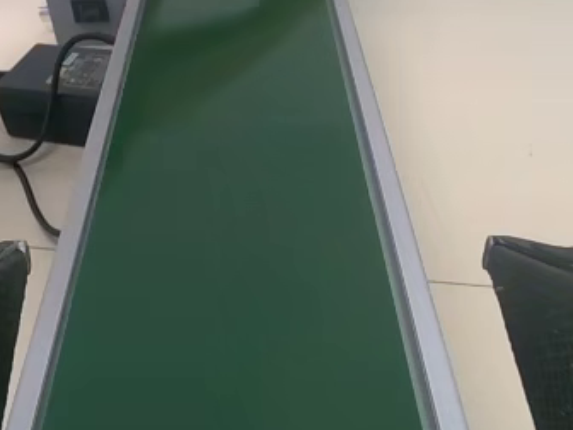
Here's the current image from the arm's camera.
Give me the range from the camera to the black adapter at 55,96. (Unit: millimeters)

about 330 millimeters

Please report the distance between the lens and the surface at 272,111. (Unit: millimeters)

about 230 millimeters

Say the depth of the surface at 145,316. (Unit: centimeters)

about 16.4 centimeters

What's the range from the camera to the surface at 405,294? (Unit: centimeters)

about 17.1 centimeters

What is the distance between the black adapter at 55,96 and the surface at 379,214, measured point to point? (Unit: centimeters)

about 20.7 centimeters

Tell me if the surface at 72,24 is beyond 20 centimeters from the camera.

yes

